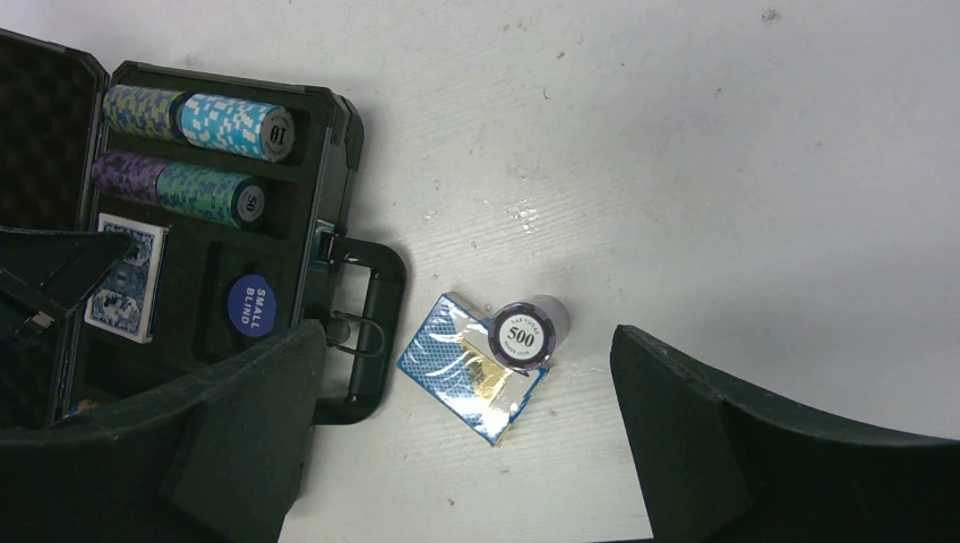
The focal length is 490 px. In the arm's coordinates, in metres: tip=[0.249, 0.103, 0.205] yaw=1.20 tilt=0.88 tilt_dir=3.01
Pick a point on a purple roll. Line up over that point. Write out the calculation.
Purple roll: pixel (125, 174)
Going straight down, the gripper lands at: (553, 290)
Error right in the image: about -0.309 m
Error up in the image: about 0.087 m
Image right, in the arm's axes = (cos(yaw), sin(yaw)) = (cos(1.20), sin(1.20)) = (0.362, 0.932)
Image up, in the arm's axes = (-sin(yaw), cos(yaw)) = (-0.932, 0.362)
Move = error right * image right + error up * image up = -0.309 * (0.362, 0.932) + 0.087 * (-0.932, 0.362) = (-0.193, -0.256) m
Target = tip + move = (0.249, 0.103) + (-0.193, -0.256) = (0.056, -0.153) m
Distance to move = sqrt((-0.193)^2 + (-0.256)^2) = 0.321 m
Lined up already (within 0.02 m)? 0.321 >= 0.02, so no
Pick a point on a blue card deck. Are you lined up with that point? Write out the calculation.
Blue card deck: pixel (121, 300)
Going straight down, the gripper lands at: (553, 290)
Error right in the image: about -0.327 m
Error up in the image: about -0.009 m
Image right, in the arm's axes = (cos(yaw), sin(yaw)) = (cos(1.20), sin(1.20)) = (0.362, 0.932)
Image up, in the arm's axes = (-sin(yaw), cos(yaw)) = (-0.932, 0.362)
Move = error right * image right + error up * image up = -0.327 * (0.362, 0.932) + (-0.009) * (-0.932, 0.362) = (-0.110, -0.308) m
Target = tip + move = (0.249, 0.103) + (-0.110, -0.308) = (0.139, -0.205) m
Distance to move = sqrt((-0.110)^2 + (-0.308)^2) = 0.327 m
Lined up (within 0.02 m)? 0.327 >= 0.02, so no
